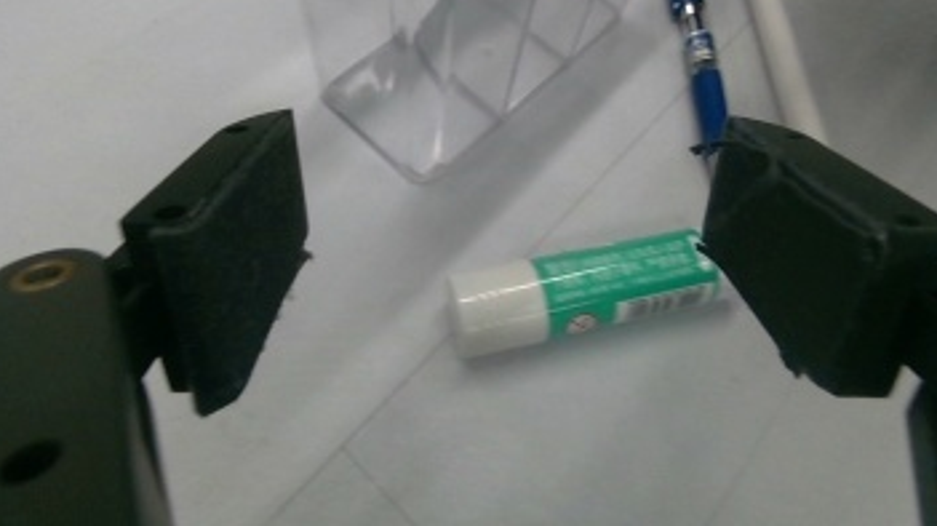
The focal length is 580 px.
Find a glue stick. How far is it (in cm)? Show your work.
Position in the image: (527, 303)
Opposite edges: (574, 251), (592, 329)
Span in the image = √((592 - 574)² + (329 - 251)²) = 80 px
Actual span ≈ 2.4 cm
Depth = focal length · actual span / span in the image = 580 · 2.4 / 80 = 17.4 cm
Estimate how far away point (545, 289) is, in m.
0.168
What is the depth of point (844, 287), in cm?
7.7
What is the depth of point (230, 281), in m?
0.080
